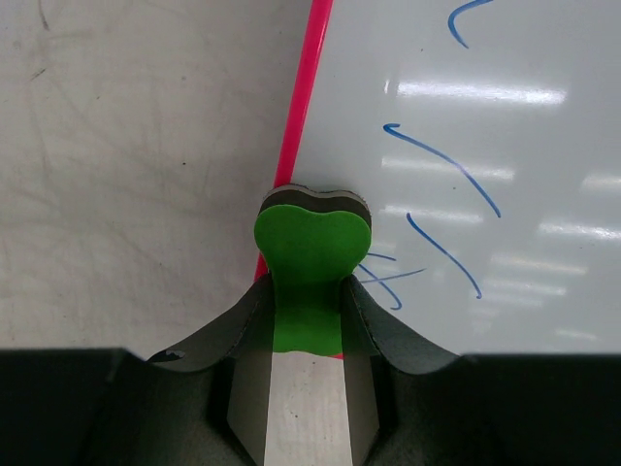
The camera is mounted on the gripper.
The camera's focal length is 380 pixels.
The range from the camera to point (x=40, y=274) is 20.0 cm.
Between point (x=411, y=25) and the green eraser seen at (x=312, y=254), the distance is 7.8 cm.
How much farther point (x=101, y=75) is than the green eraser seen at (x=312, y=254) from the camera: 7.1 cm.
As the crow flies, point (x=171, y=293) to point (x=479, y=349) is 16.3 cm.
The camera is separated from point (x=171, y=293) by 20.8 cm.
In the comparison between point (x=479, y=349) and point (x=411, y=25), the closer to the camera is point (x=411, y=25).
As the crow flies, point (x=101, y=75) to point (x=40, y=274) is 11.1 cm.
